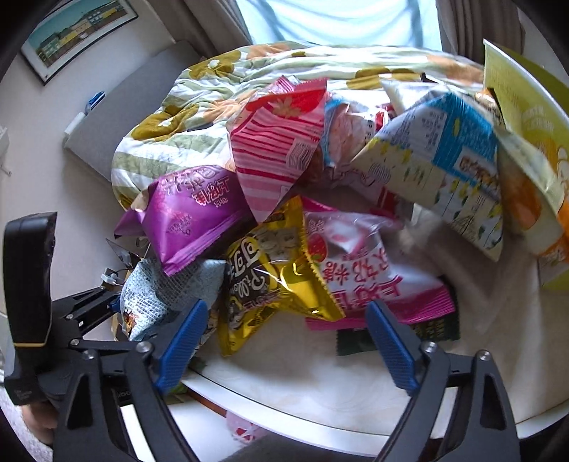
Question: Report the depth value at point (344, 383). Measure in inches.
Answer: The camera is 5.5 inches from point (344, 383).

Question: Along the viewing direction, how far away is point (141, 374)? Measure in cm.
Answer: The camera is 5.2 centimetres from point (141, 374).

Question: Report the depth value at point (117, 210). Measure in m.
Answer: 0.920 metres or so.

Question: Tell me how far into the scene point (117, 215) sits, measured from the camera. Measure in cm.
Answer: Maybe 92.8 centimetres.

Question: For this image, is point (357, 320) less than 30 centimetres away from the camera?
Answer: Yes

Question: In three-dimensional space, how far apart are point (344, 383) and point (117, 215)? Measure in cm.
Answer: About 127.1 centimetres, straight-line.

